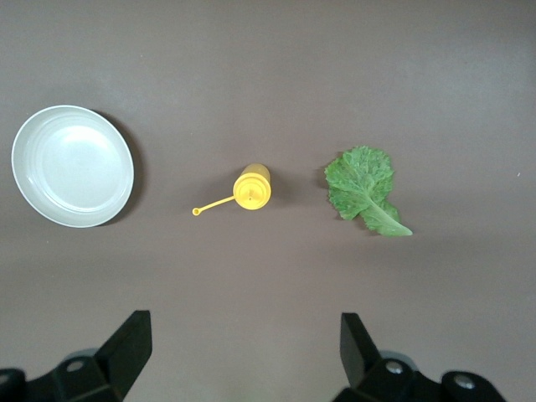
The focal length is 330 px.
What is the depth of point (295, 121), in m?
0.529
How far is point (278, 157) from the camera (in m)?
0.541
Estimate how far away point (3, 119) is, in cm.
53.2
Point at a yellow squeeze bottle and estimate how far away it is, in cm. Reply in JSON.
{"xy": [252, 190], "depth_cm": 39.8}
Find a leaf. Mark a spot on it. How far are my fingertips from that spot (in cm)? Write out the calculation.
Where the fingertips would meet: at (248, 320), depth ≈ 16.4 cm
Leaf: at (360, 175), depth ≈ 52.8 cm
Ahead = object depth - fingertip depth = 52.8 - 16.4 = 36.4 cm
Right of the fingertips ≈ 15.8 cm
Down from the fingertips ≈ -10.4 cm
Straight-line distance = sqrt(ahead^2 + right^2 + down^2) = sqrt(36.4^2 + 15.8^2 + (-10.4)^2) = 41.0 cm
